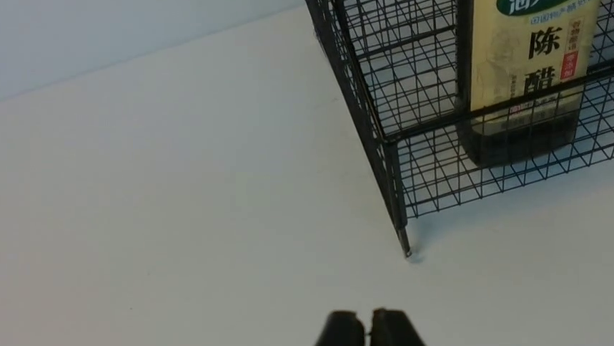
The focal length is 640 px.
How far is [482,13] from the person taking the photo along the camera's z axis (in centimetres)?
30.1

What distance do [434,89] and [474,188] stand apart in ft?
0.312

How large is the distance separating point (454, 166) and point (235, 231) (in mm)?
156

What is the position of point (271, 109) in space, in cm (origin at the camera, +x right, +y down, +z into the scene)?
(-2.7, -4.9, 50.6)

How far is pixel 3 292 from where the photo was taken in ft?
1.460

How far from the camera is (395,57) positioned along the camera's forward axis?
0.513 meters

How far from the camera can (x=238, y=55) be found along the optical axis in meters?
0.553

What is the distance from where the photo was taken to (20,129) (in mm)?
545

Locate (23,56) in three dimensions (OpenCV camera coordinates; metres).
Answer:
(-0.229, -0.094, 0.547)

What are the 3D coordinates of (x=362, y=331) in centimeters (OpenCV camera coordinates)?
(0.9, 2.6, 10.5)

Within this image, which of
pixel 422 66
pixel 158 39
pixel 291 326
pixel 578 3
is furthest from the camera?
pixel 158 39

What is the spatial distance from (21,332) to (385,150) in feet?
0.864

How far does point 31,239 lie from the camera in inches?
18.48

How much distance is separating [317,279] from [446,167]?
0.388 feet

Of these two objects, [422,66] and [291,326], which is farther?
[422,66]

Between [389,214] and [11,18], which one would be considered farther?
[11,18]

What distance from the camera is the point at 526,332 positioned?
0.357 metres

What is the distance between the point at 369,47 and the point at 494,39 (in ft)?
0.713

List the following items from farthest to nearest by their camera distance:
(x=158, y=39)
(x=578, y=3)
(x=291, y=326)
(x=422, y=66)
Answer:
1. (x=158, y=39)
2. (x=422, y=66)
3. (x=291, y=326)
4. (x=578, y=3)

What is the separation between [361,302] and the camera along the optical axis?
0.388 metres

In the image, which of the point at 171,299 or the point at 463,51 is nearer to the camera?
the point at 463,51

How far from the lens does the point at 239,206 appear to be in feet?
1.485

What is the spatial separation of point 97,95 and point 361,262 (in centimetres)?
28.1
